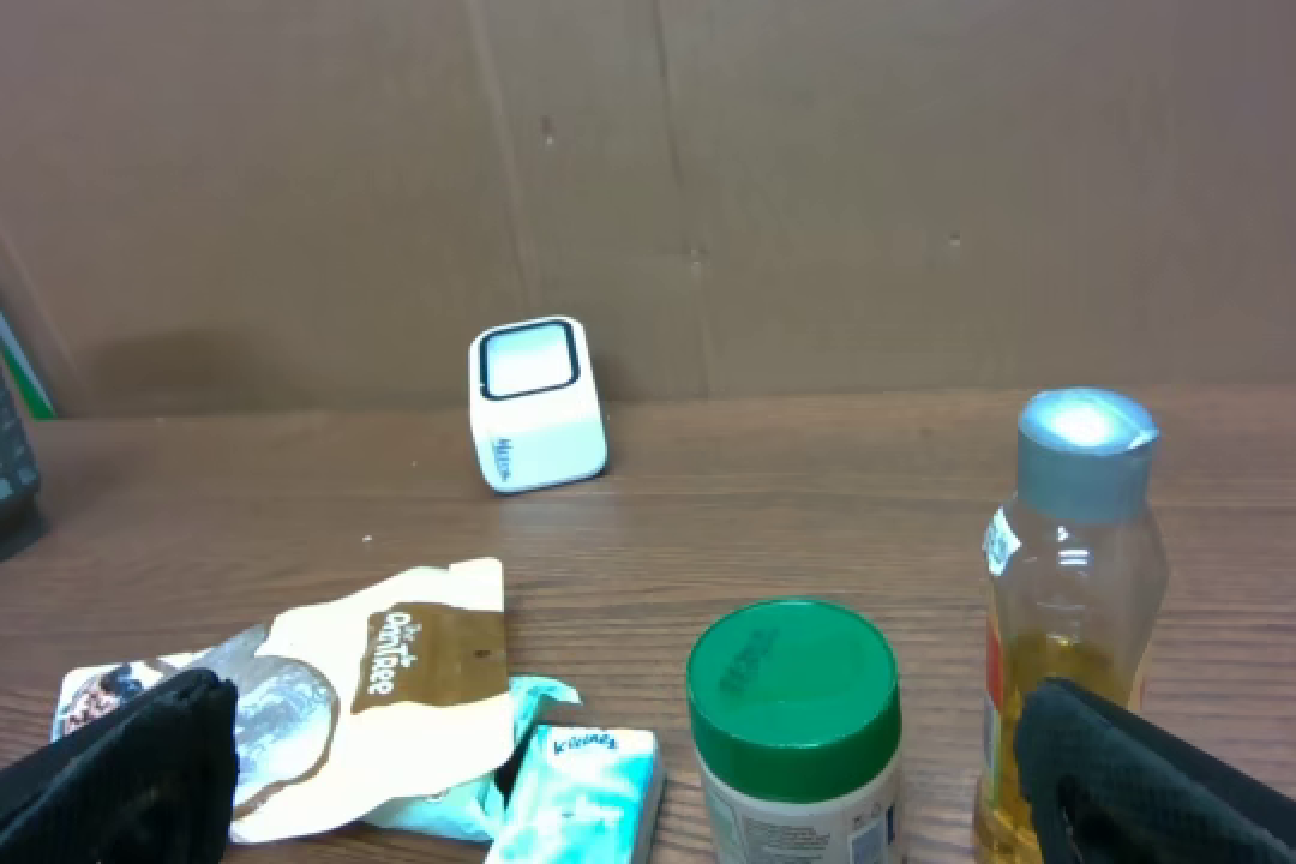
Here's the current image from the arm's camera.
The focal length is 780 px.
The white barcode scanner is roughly 9 centimetres across.
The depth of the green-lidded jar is 24 centimetres.
